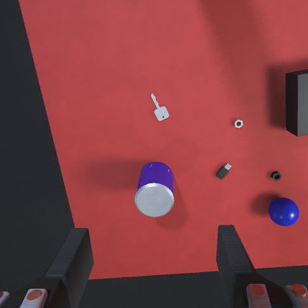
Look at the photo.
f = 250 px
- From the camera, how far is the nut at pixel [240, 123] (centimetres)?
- 50.5 centimetres.
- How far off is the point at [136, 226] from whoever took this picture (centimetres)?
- Approximately 61.7 centimetres.
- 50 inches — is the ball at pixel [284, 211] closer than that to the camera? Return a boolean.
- true
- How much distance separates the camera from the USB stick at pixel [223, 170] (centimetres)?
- The camera is 54.2 centimetres from the USB stick at pixel [223, 170].
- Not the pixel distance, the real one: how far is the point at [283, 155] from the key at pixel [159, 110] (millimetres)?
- Best guess: 292 millimetres.
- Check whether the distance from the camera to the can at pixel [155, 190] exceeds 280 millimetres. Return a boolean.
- true
